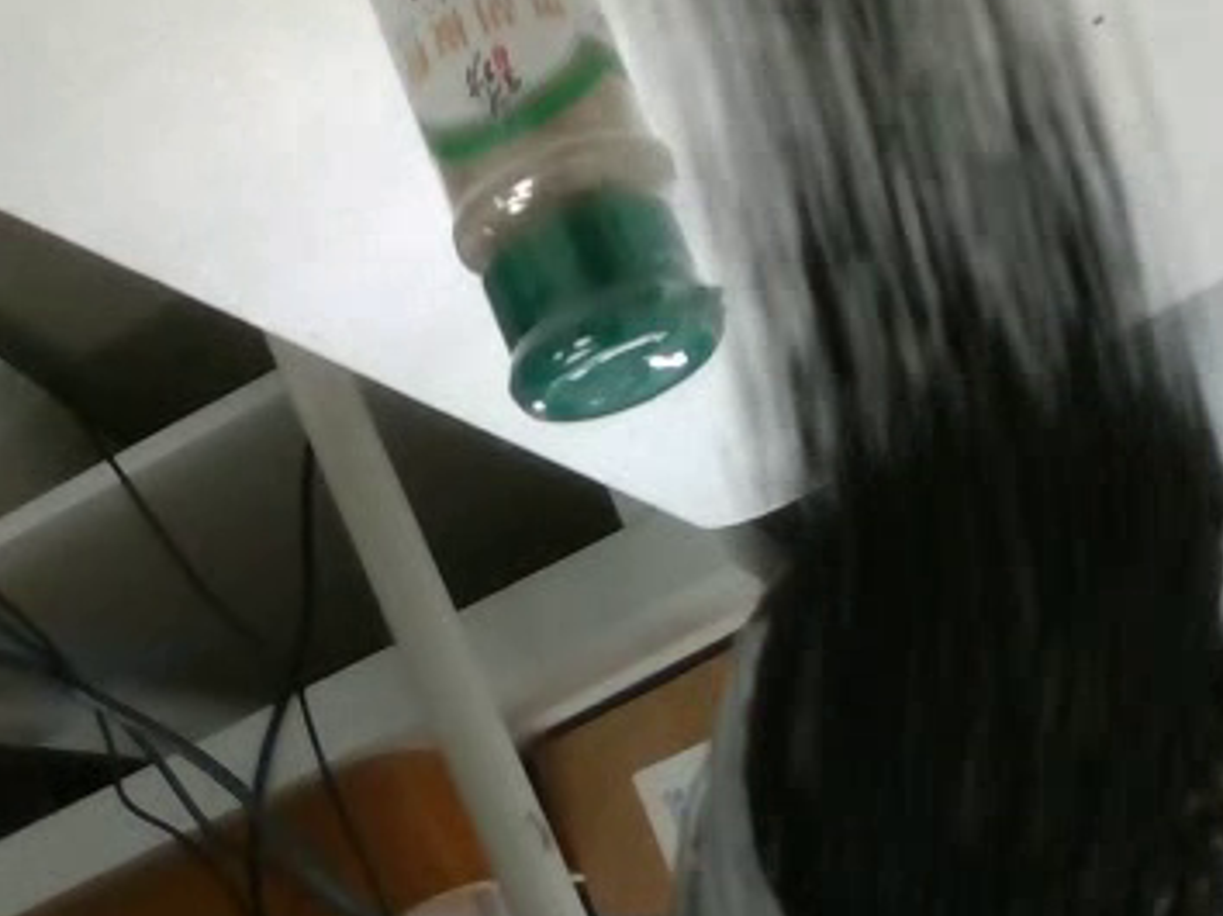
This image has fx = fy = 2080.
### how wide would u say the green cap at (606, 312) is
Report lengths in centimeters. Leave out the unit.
3.1

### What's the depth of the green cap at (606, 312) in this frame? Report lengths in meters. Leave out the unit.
0.322

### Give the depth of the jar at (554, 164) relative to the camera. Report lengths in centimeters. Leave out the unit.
32.7

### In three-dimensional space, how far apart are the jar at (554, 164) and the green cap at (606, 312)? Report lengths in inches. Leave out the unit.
1.0

